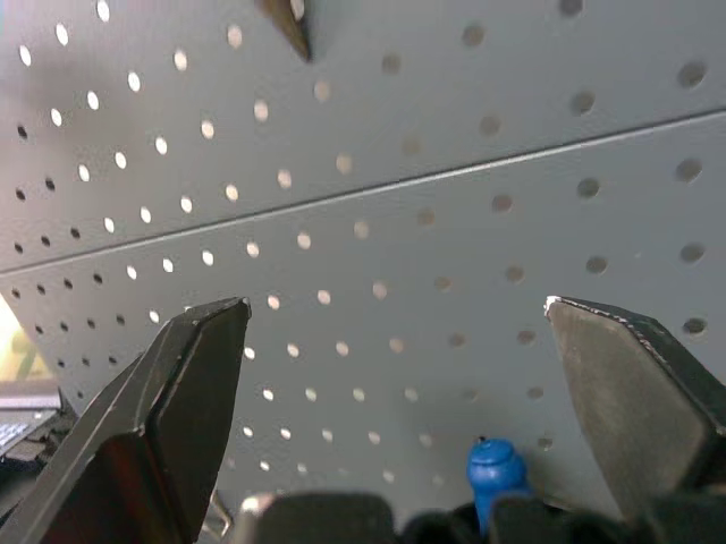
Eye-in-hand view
How much more depth does the point at (x=266, y=417) have than the point at (x=277, y=132) (inches)? Just the number.
Answer:
2.7
What distance separates the point at (x=292, y=222) from the camera (inches)? Just the number.
Answer:
6.7
Along the viewing direction, how far away is the point at (x=508, y=472) (inches)? Just the number.
Answer:
5.7
What depth would a depth sensor at the camera report for the point at (x=613, y=42) (inches)? Just the number.
Answer:
4.5
Compute the depth of the point at (x=317, y=375) in camera coordinates. I need it in inches. Just the number.
Answer:
7.9
